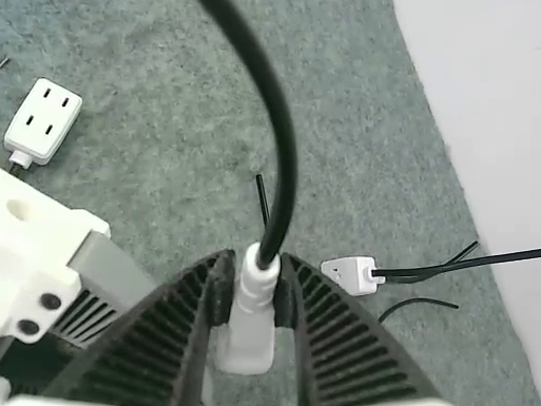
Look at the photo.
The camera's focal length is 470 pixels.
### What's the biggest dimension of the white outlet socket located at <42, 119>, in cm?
5.8 cm

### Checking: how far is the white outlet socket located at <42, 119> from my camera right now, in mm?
301 mm

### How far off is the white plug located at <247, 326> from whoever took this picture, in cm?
13.3 cm

